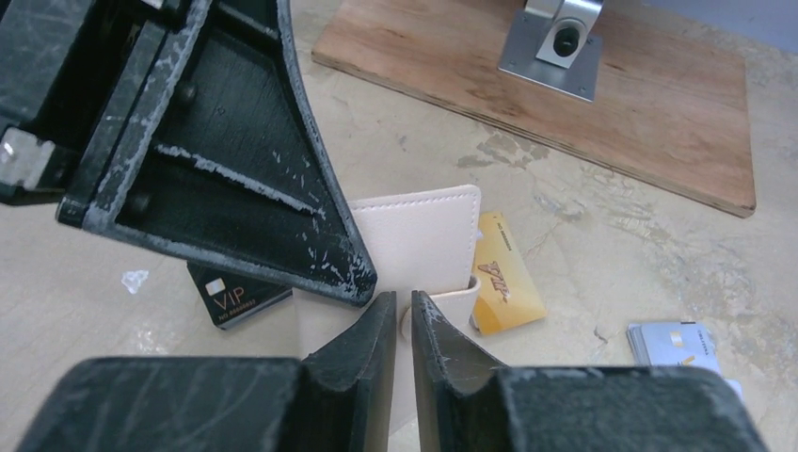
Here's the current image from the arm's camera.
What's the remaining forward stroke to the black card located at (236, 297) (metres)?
0.07 m
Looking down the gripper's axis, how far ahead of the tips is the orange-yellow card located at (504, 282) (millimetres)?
101 mm
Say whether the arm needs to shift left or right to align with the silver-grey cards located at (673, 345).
right
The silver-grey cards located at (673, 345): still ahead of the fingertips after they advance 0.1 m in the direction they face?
no
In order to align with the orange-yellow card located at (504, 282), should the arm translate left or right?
right
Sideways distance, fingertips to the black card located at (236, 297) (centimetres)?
11 cm left
